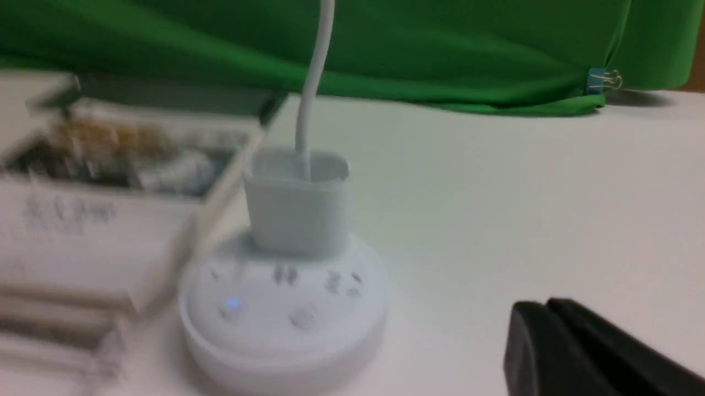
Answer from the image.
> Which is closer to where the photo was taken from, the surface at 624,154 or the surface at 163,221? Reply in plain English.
The surface at 163,221 is the nearer one.
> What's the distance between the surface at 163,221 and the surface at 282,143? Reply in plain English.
I'd say 21.7 centimeters.
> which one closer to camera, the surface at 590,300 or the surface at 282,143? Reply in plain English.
I'd say the surface at 590,300.
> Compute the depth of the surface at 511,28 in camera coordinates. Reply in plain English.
Somewhere near 60.2 centimeters.
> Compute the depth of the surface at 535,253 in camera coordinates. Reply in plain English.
Maybe 40.3 centimeters.
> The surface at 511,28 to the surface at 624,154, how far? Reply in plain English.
Just about 19.8 centimeters.
